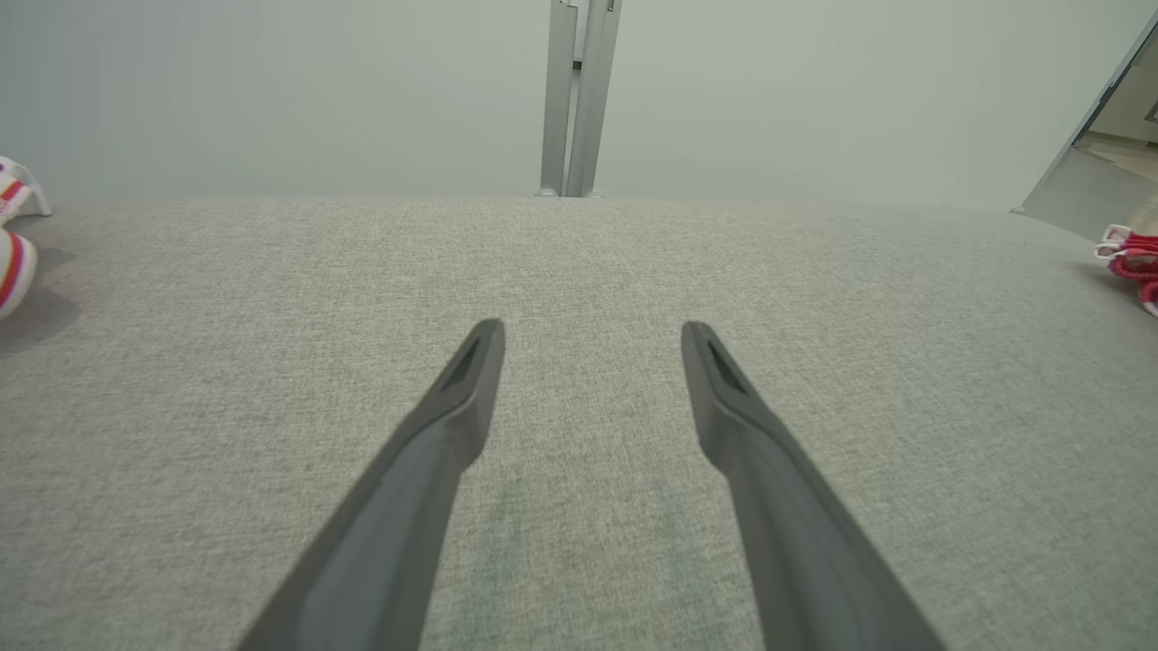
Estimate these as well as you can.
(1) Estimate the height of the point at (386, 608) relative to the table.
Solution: 6.2 cm
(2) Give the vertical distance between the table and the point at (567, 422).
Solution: 0.0 cm
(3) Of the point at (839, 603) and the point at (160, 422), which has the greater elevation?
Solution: the point at (839, 603)
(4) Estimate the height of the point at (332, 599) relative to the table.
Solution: 6.7 cm
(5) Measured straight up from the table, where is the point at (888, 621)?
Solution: 7.6 cm
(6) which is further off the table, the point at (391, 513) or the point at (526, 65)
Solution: the point at (391, 513)
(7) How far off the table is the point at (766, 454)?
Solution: 7.2 cm
